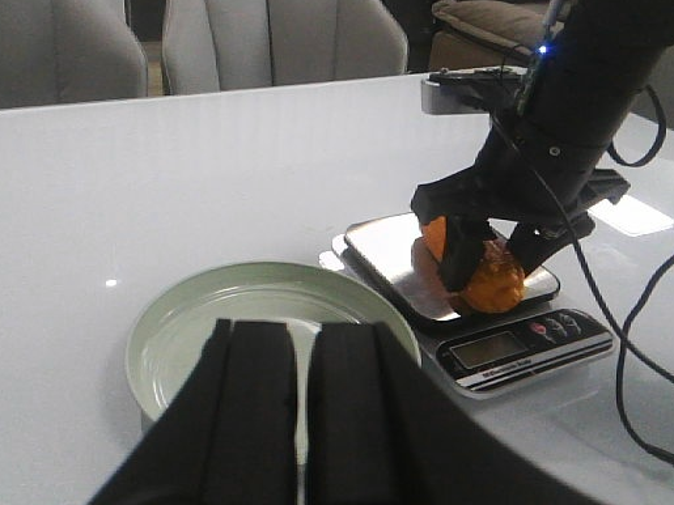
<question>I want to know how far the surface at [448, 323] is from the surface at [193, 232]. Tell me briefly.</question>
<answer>26 cm</answer>
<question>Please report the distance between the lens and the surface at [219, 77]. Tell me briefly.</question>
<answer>Looks like 117 cm.</answer>
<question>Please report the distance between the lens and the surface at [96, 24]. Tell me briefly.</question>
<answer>Its depth is about 100 cm.</answer>
